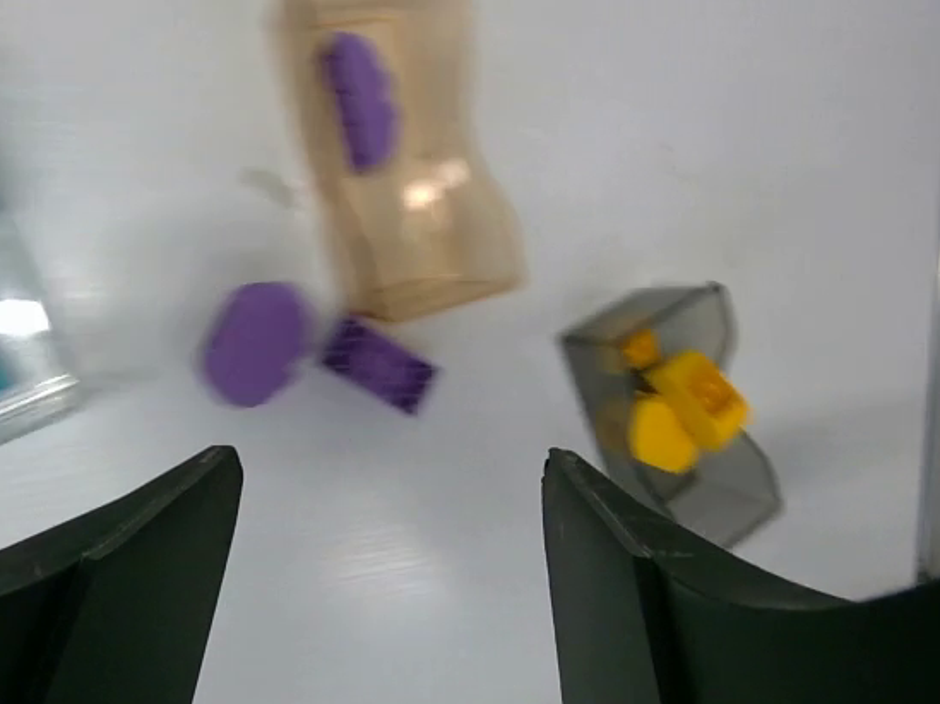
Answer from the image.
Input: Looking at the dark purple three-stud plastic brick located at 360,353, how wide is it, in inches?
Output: 1.1 in
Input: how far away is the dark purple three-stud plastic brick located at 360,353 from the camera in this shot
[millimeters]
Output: 354 mm
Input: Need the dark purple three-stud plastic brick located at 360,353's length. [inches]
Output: 2.3 in
